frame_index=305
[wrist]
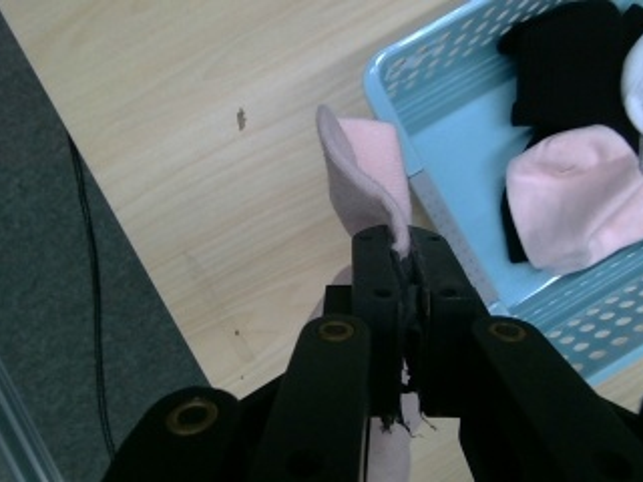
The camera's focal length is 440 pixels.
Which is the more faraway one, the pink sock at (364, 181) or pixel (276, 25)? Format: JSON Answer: {"answer": "pixel (276, 25)"}
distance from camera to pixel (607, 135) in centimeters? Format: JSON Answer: {"answer_cm": 26.0}
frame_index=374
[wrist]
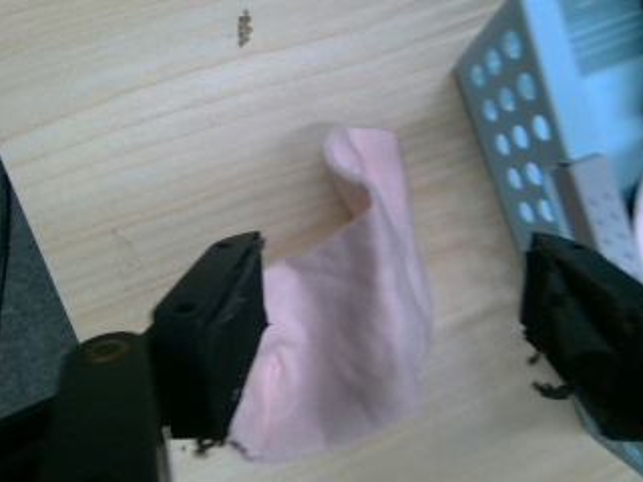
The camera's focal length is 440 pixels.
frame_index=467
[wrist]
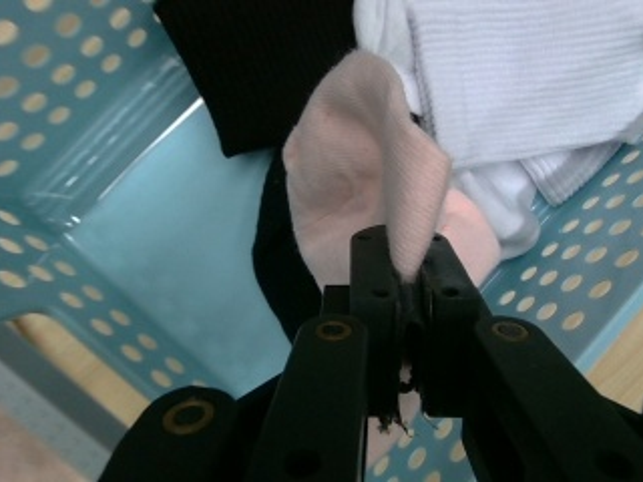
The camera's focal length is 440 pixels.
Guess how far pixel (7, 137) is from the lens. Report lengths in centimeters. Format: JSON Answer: {"answer_cm": 17.3}
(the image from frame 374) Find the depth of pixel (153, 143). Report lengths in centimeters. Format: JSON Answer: {"answer_cm": 19.0}
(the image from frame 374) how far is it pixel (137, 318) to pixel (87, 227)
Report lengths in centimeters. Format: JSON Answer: {"answer_cm": 4.3}
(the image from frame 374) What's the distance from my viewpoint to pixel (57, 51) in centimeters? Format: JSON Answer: {"answer_cm": 18.7}
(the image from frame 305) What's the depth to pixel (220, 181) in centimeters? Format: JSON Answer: {"answer_cm": 31.6}
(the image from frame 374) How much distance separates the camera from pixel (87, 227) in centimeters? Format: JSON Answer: {"answer_cm": 18.9}
